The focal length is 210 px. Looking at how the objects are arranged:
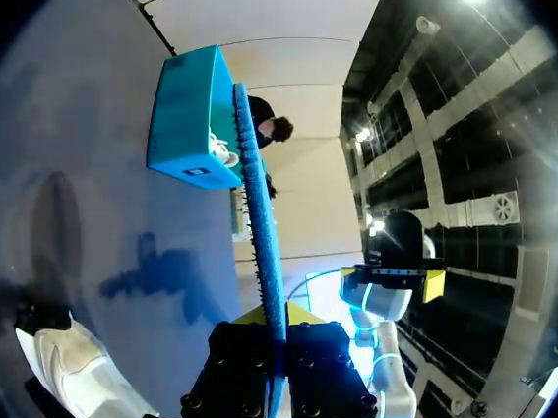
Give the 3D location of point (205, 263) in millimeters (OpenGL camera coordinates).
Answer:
(-238, -172, -624)

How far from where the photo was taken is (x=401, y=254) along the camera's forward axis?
9.99 inches

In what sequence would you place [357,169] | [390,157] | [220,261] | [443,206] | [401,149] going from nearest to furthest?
[220,261], [443,206], [401,149], [390,157], [357,169]

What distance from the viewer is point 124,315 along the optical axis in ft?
0.76

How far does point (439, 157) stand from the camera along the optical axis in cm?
327.2

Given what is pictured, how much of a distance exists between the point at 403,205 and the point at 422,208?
0.70 meters

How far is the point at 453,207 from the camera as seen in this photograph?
3005 millimetres

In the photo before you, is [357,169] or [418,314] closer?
[418,314]

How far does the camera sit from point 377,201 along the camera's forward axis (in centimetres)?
576.2

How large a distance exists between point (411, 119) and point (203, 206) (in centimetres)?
502.4

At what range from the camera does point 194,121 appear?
0.35 meters

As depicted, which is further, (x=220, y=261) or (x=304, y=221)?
(x=304, y=221)

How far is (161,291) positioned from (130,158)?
0.892 feet

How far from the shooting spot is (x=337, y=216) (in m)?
2.42

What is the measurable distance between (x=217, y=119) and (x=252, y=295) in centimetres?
191.9

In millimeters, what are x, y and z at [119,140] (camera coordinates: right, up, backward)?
(-269, 122, -262)

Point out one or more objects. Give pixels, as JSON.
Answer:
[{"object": "insole", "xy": [260, 228]}]

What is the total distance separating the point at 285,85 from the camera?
224.1 centimetres
